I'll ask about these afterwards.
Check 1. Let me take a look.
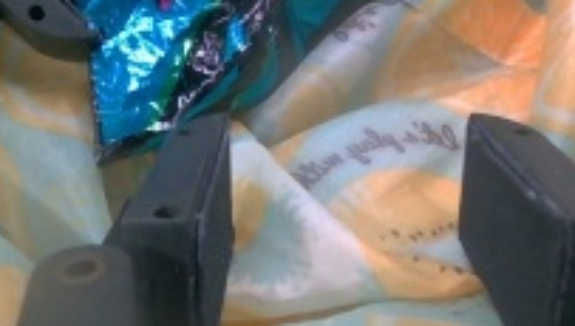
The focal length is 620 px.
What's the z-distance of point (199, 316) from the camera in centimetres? 7.4
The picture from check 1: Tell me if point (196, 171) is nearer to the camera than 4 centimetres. no
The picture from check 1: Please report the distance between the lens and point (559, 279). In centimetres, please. 7.1
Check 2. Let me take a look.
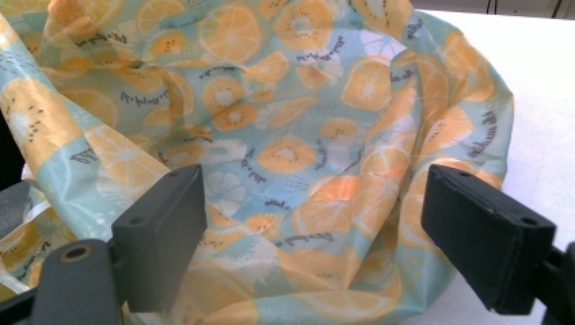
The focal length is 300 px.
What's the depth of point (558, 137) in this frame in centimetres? 21.5
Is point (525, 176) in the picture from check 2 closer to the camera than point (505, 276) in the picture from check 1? no
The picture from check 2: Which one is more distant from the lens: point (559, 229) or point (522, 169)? point (522, 169)
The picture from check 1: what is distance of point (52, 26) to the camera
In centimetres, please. 11.7
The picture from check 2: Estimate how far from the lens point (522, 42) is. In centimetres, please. 32.7
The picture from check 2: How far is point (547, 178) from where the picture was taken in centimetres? 19.0
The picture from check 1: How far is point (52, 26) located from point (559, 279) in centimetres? 9.7
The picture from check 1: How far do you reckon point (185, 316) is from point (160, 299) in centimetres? 0.4
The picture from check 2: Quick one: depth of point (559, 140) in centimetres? 21.3
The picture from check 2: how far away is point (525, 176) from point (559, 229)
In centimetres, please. 4.1
